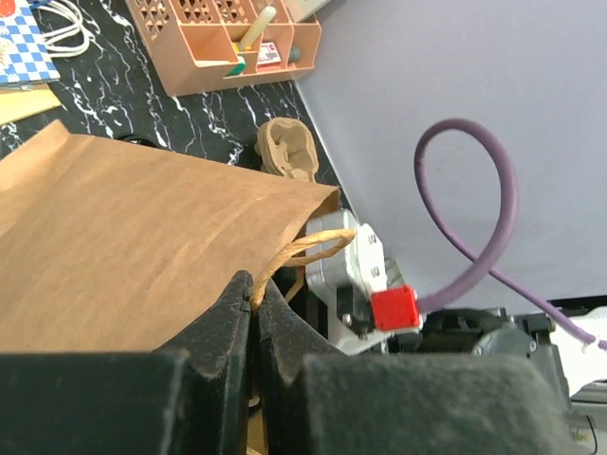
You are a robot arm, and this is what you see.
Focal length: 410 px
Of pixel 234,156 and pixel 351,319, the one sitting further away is pixel 234,156.
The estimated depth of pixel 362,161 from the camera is 0.85 m.
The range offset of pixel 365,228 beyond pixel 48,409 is 0.19 m.
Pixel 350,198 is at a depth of 0.89 m.
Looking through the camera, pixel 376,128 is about 0.81 m away.
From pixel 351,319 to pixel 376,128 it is 0.67 m.
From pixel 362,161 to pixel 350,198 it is 0.09 m.
